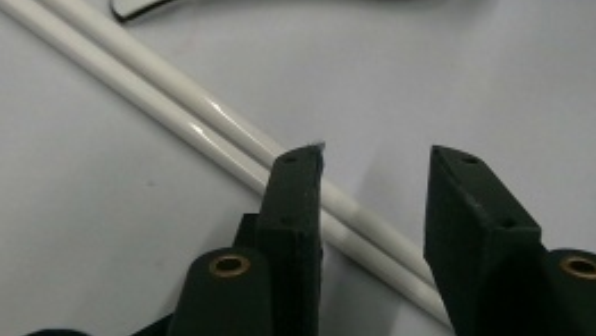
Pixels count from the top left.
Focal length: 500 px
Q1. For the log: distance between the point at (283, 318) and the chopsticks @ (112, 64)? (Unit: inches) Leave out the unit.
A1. 4.2

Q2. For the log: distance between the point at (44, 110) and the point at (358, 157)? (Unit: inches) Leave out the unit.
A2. 3.4

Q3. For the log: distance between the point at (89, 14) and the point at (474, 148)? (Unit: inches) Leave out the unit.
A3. 5.0

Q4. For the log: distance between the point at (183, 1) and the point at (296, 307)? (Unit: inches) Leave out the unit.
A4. 5.0

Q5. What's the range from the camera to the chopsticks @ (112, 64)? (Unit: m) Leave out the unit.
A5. 0.149

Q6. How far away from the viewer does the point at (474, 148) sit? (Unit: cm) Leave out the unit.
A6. 14.6

